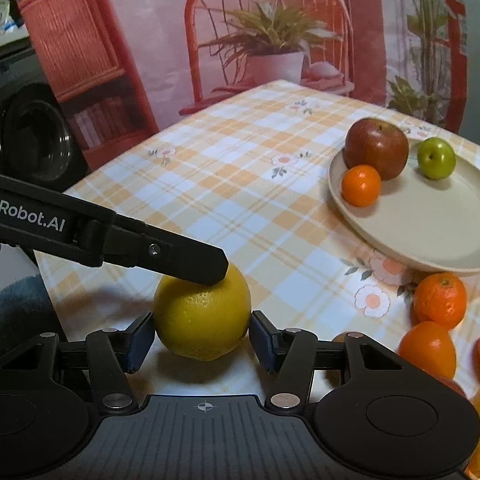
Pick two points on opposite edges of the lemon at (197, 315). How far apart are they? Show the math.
Real span ≈ 4.6 cm
Opposite edges: (154, 324), (250, 306)
Span in pixels = √((250 - 154)² + (324 - 306)²) = 98 px
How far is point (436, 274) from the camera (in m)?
0.14
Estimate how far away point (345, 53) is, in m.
0.52
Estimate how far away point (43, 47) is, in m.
0.45
